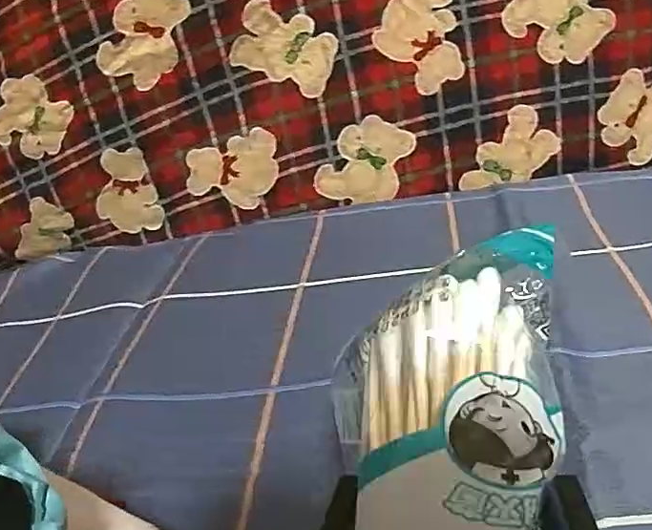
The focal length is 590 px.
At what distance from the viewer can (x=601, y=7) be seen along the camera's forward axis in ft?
1.109

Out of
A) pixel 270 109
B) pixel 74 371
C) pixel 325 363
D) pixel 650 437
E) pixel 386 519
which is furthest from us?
pixel 270 109

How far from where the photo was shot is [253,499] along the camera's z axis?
199 millimetres

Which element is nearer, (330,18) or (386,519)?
(386,519)

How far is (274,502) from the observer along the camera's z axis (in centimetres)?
19.6

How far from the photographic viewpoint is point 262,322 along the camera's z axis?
308 mm

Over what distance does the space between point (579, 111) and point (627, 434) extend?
27.0 cm

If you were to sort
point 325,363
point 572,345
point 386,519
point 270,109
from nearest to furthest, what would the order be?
point 386,519 → point 572,345 → point 325,363 → point 270,109

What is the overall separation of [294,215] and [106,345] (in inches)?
6.66

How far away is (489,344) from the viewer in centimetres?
10.9

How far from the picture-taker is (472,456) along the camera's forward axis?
92mm

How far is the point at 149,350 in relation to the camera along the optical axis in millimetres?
306

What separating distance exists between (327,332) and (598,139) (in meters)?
0.252

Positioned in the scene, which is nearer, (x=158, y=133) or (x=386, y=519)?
(x=386, y=519)

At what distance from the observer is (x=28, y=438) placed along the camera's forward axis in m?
0.264

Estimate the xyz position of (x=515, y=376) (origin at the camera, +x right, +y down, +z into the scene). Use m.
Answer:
(0.035, 0.021, 0.105)

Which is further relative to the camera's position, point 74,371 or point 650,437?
point 74,371

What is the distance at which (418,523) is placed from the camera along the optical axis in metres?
0.087

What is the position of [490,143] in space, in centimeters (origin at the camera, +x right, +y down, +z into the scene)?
(11.4, -8.9, 40.2)

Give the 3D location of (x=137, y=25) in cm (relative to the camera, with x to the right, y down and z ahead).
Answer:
(-13.6, -16.6, 37.0)

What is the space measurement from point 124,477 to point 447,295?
0.559 feet

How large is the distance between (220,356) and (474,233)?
16.8cm

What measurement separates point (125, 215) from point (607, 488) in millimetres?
400
